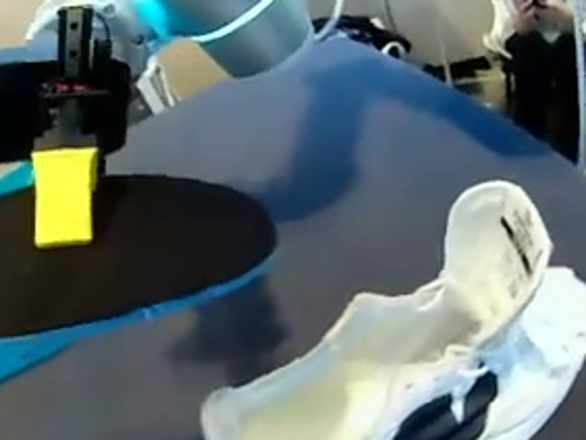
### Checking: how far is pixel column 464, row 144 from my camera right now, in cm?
53.6 cm

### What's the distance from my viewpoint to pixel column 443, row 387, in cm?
21.3 cm

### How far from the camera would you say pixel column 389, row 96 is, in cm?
69.9 cm

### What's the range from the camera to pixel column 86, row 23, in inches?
7.0 in

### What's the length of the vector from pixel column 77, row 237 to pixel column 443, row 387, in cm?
19.1 cm

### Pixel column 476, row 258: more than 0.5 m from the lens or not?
No

